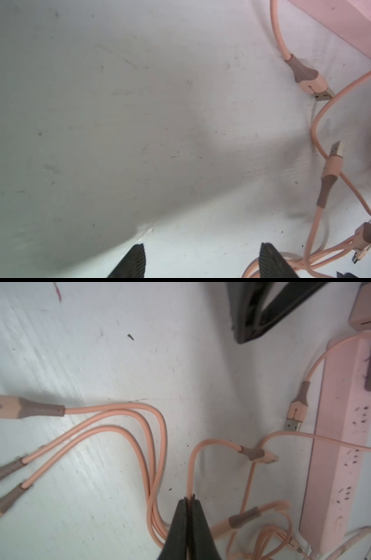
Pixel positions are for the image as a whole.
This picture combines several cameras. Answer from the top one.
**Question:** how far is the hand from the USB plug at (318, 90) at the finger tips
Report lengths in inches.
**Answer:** 4.8

